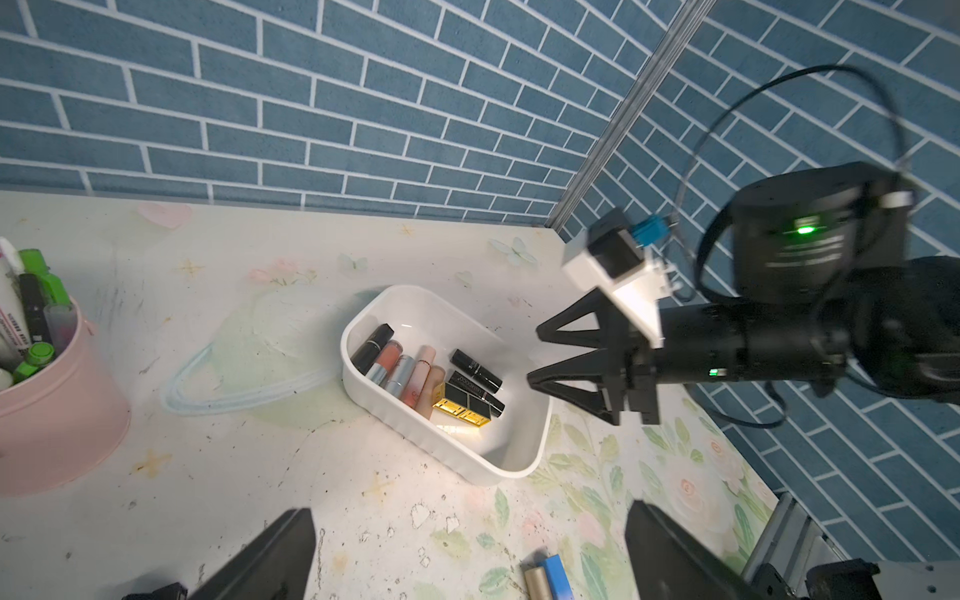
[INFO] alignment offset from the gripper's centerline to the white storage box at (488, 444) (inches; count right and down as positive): [0.9, 8.9]
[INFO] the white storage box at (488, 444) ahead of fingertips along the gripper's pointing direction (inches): 9.6
